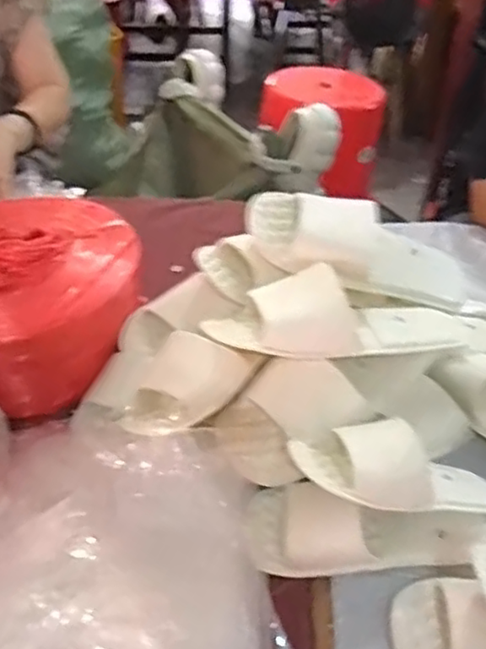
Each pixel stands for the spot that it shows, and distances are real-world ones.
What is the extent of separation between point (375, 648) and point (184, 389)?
11.59 inches

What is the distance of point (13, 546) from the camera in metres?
0.56

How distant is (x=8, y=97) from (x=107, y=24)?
1.11 meters

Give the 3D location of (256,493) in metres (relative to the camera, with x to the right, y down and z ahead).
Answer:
(0.013, 0.167, 0.615)

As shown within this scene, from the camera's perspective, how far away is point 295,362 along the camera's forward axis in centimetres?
65.2

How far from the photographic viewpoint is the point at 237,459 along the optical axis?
24.55 inches

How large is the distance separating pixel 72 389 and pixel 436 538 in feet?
1.34

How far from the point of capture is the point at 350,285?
70.5 cm

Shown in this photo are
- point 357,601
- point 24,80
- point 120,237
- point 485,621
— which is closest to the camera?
point 485,621

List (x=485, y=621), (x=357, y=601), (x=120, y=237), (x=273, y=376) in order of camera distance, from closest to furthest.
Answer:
1. (x=485, y=621)
2. (x=357, y=601)
3. (x=273, y=376)
4. (x=120, y=237)

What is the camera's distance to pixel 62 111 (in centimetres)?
123.1

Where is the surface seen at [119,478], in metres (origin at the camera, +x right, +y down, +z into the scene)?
(-0.117, 0.147, 0.588)

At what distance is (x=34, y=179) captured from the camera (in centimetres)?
108.2

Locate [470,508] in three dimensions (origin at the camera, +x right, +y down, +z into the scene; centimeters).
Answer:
(20.5, 16.9, 57.9)

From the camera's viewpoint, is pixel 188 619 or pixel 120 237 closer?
pixel 188 619

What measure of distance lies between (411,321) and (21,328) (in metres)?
0.41

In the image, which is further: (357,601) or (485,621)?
(357,601)

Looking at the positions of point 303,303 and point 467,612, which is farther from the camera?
point 303,303

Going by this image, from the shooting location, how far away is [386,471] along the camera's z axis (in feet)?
1.83

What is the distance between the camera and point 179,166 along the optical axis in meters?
1.47

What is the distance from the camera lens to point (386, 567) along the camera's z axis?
1.880 feet

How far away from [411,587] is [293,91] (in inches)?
41.90
